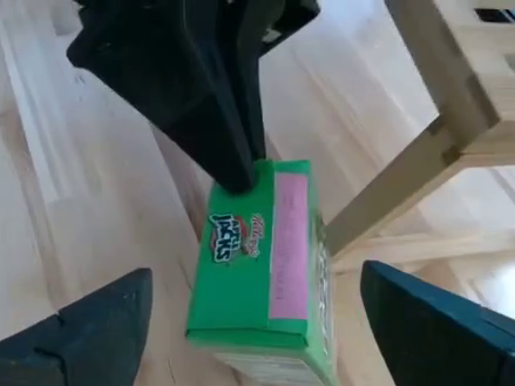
Q1. find the forward offset of the green box at (263, 264) from the fingertips along the gripper's axis
In centimetres, please.
A1. Looks like 1.7 cm.

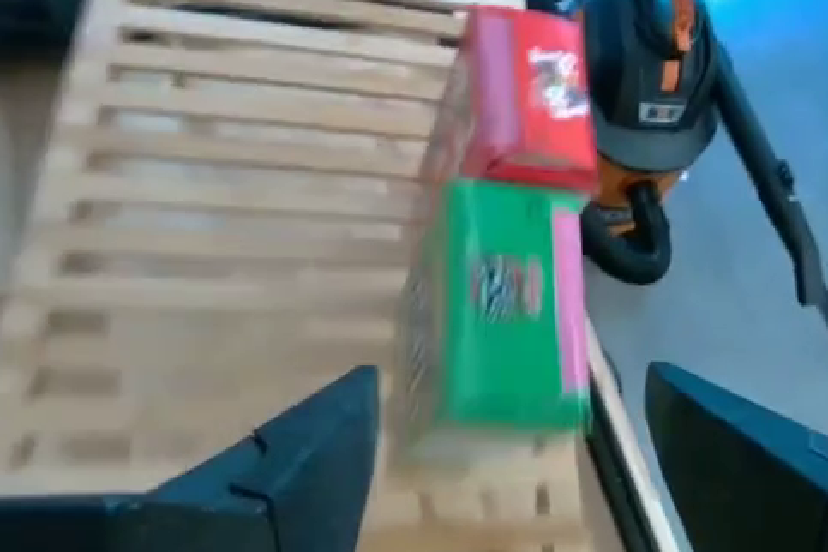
Q2. find the forward offset of the green box at (494, 316) from the fingertips along the gripper's axis
In centimetres, please.
A2. Looks like 5.8 cm.

